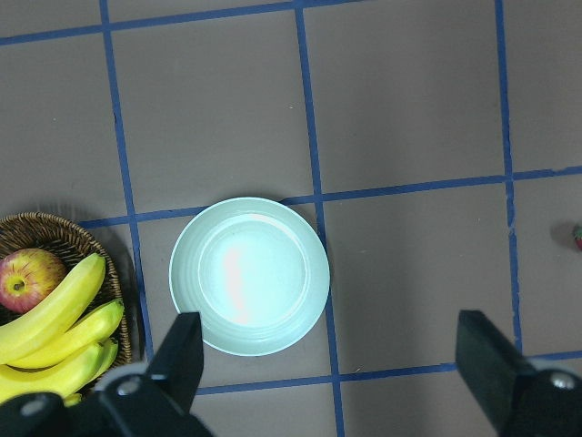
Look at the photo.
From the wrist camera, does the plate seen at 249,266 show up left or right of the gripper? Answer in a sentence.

Relative to my fingers, the plate seen at 249,266 is on my left.

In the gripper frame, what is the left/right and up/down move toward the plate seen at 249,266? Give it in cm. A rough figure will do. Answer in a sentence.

The sideways and vertical offset from the gripper's axis to the plate seen at 249,266 is 8 centimetres left and 10 centimetres down.

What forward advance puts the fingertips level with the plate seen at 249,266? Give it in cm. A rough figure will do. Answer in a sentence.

Along where the gripper points, the separation between its tips and the plate seen at 249,266 is 36 centimetres.

